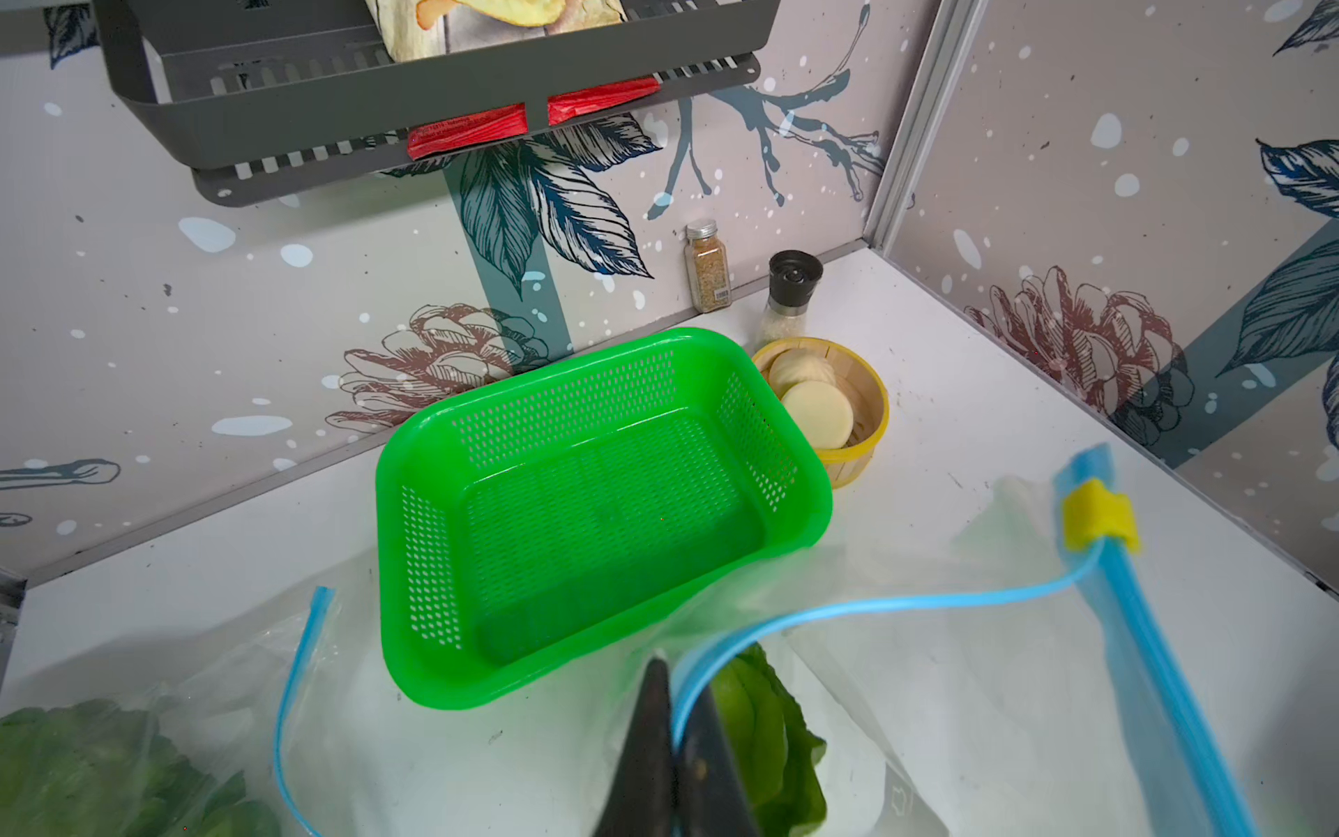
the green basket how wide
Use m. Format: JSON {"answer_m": 0.263}
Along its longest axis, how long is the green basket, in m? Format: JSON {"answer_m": 0.376}
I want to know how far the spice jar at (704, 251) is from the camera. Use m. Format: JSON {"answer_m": 0.652}
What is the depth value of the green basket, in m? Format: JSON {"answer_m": 0.524}
